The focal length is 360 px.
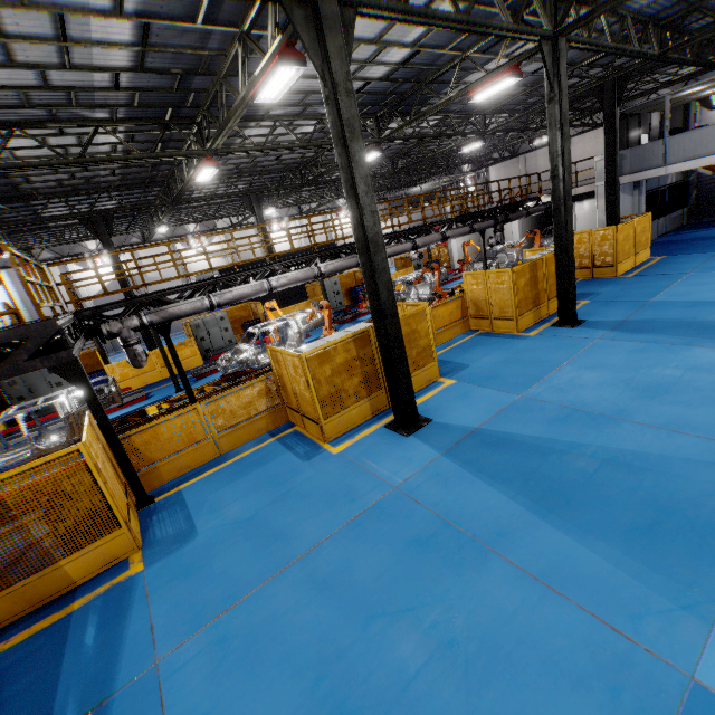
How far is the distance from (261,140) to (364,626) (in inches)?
686

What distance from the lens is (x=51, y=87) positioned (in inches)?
328

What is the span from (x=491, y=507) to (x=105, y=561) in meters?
6.53

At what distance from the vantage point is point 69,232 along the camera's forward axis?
24.7m

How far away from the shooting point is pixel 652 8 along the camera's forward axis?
12.0 metres

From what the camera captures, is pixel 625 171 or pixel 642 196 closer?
pixel 625 171

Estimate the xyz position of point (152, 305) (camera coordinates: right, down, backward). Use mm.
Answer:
(-6187, -1568, -10789)

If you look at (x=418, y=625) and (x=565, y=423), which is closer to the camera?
(x=418, y=625)

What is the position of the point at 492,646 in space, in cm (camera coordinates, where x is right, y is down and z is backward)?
(141, 303, -375)

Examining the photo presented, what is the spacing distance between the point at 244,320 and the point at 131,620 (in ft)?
59.9

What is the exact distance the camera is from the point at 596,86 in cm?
1521

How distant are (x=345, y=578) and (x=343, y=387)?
430 cm

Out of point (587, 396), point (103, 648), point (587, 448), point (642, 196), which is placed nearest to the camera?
point (103, 648)

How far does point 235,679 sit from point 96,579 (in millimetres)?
3577

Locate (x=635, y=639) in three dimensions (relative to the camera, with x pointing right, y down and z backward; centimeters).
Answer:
(274, 278, -353)

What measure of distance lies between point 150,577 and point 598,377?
986 cm

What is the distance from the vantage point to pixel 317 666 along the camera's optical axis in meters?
3.96

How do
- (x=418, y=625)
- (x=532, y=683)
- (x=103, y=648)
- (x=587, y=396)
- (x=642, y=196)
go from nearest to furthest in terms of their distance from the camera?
(x=532, y=683)
(x=418, y=625)
(x=103, y=648)
(x=587, y=396)
(x=642, y=196)

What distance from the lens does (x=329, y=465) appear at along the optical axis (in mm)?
7543

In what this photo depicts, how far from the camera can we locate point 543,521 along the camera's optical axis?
5.04 metres

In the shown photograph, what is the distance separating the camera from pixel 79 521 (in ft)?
20.2

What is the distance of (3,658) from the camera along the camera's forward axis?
16.3 ft

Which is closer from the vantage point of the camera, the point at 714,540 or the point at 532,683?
the point at 532,683
